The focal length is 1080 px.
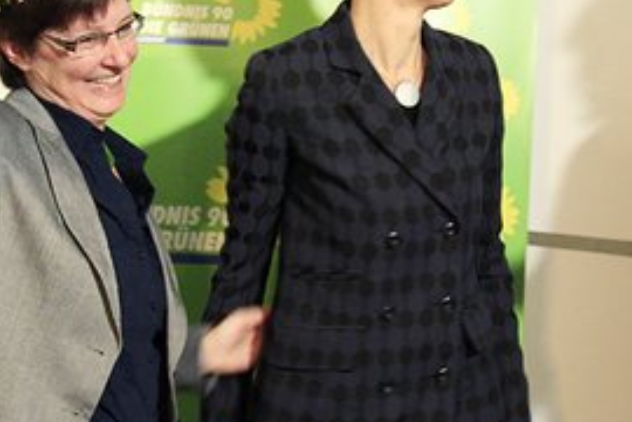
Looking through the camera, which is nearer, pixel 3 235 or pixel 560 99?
pixel 3 235

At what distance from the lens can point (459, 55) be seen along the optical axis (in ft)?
6.30

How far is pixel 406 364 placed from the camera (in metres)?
1.77

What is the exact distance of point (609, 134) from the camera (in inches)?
115

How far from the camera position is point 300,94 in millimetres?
1785

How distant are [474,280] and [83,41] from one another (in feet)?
2.54

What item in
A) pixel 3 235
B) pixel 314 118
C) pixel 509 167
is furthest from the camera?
pixel 509 167

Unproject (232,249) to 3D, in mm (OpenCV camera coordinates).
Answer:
(-143, 66, 1883)

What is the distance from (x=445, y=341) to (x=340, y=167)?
338 mm

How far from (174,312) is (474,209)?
543mm

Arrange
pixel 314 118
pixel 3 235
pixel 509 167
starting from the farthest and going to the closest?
pixel 509 167 > pixel 314 118 > pixel 3 235

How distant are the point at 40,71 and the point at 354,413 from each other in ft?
2.37

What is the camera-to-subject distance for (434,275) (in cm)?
178

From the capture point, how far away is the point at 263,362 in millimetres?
1842

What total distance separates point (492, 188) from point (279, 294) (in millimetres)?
428

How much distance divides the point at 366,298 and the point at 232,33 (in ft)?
3.49

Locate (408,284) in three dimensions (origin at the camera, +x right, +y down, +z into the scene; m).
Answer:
(0.15, 0.12, 1.77)

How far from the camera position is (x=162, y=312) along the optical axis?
165 centimetres

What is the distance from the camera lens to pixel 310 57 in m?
1.81

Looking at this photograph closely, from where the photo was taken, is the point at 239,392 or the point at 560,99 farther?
the point at 560,99

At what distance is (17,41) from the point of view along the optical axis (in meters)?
1.59

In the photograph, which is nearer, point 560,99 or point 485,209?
point 485,209

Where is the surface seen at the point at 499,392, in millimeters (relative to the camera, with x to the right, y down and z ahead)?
(321, 315, 1892)
